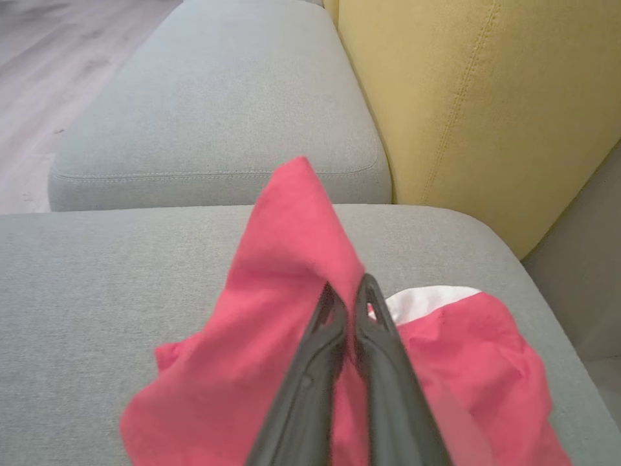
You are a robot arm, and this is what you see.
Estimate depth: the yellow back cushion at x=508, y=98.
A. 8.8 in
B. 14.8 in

B.

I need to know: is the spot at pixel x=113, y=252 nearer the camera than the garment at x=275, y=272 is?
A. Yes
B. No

B.

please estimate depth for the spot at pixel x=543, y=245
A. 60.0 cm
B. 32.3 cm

A.

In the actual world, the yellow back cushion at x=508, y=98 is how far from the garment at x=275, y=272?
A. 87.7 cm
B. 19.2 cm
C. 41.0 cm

C.

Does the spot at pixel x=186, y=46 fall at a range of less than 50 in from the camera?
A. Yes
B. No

A.

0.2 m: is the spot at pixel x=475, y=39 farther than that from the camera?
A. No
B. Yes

B.

